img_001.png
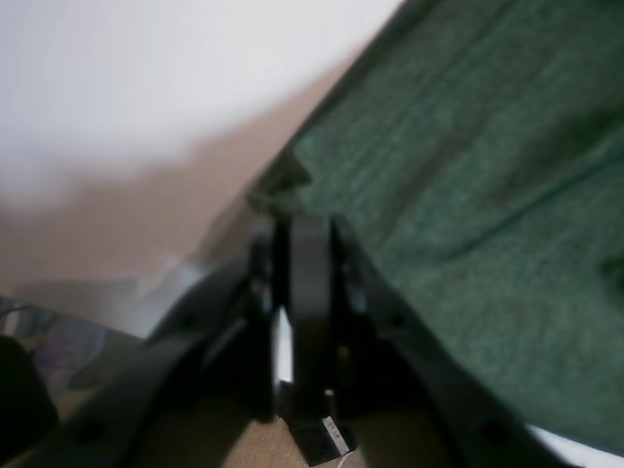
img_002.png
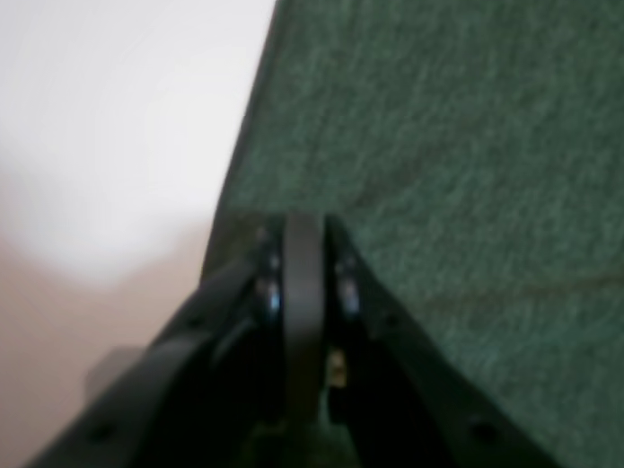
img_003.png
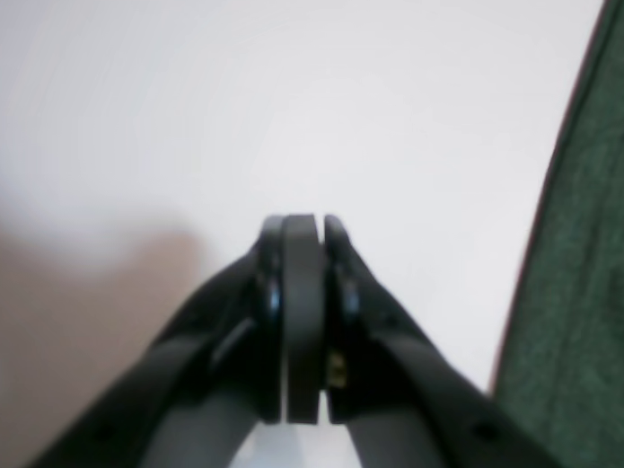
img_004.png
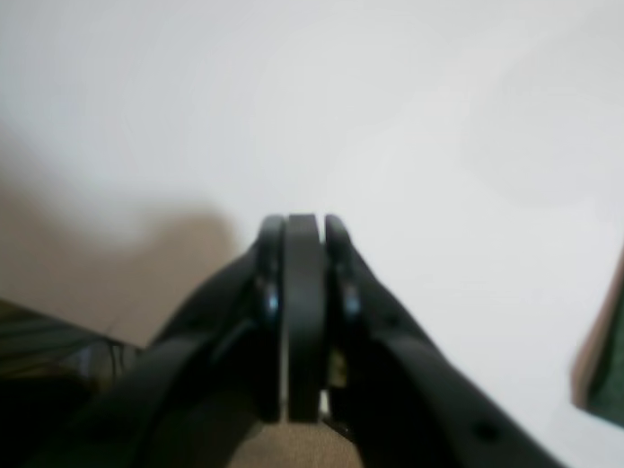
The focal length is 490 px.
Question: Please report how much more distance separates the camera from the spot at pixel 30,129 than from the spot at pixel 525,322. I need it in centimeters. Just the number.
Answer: 6.1

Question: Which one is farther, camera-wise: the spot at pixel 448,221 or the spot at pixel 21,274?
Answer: spot at pixel 21,274

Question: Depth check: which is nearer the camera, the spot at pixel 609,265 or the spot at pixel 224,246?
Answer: spot at pixel 609,265

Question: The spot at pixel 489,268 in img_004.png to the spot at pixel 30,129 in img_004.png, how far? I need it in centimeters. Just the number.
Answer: 19.3

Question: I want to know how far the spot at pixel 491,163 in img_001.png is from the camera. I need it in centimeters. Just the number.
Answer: 15.7

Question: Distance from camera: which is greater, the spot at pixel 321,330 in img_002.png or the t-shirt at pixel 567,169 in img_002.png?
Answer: t-shirt at pixel 567,169 in img_002.png

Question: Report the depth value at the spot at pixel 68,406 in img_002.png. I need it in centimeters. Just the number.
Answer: 12.5

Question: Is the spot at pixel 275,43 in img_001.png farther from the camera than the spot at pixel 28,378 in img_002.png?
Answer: Yes

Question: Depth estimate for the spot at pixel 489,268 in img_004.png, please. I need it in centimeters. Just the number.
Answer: 15.4

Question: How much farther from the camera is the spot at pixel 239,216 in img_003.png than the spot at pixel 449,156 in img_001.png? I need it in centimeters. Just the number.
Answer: 4.1

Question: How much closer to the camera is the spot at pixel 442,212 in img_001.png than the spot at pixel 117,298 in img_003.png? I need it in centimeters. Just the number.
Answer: 4.7

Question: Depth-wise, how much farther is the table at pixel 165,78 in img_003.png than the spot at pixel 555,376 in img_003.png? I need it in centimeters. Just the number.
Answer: 6.1

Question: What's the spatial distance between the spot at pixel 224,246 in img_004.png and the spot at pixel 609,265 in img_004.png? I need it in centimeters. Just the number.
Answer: 12.6

